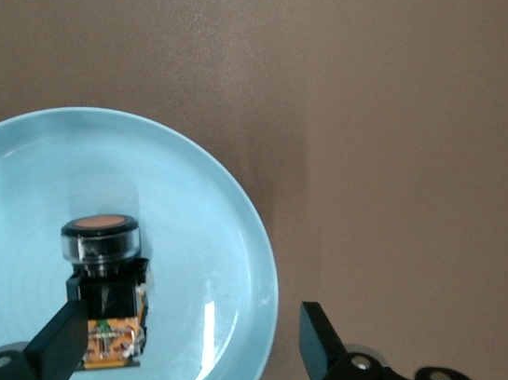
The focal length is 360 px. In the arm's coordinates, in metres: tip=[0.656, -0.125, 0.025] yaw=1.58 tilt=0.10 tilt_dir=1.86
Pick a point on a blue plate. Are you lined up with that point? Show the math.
Blue plate: at (213, 238)
Where the gripper would land: (191, 299)
Error right in the picture: about 0.012 m
Error up in the picture: about 0.033 m
Picture right, in the arm's axes = (cos(yaw), sin(yaw)) = (cos(1.58), sin(1.58)) = (-0.009, 1.000)
Picture up, in the arm's axes = (-sin(yaw), cos(yaw)) = (-1.000, -0.009)
Move = error right * picture right + error up * picture up = 0.012 * (-0.009, 1.000) + 0.033 * (-1.000, -0.009) = (-0.033, 0.012) m
Target = tip + move = (0.656, -0.125) + (-0.033, 0.012) = (0.623, -0.113) m
Length of the move = sqrt((-0.033)^2 + 0.012^2) = 0.035 m
Lined up (within 0.02 m)? 0.035 >= 0.02, so no
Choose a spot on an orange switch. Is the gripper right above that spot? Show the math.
Orange switch: at (103, 286)
Where the gripper would land: (191, 299)
Error right in the picture: about -0.040 m
Error up in the picture: about 0.018 m
Picture right, in the arm's axes = (cos(yaw), sin(yaw)) = (cos(1.58), sin(1.58)) = (-0.009, 1.000)
Picture up, in the arm's axes = (-sin(yaw), cos(yaw)) = (-1.000, -0.009)
Move = error right * picture right + error up * picture up = -0.040 * (-0.009, 1.000) + 0.018 * (-1.000, -0.009) = (-0.018, -0.040) m
Target = tip + move = (0.656, -0.125) + (-0.018, -0.040) = (0.638, -0.165) m
Length of the move = sqrt((-0.018)^2 + (-0.040)^2) = 0.044 m
Lined up (within 0.02 m)? 0.044 >= 0.02, so no
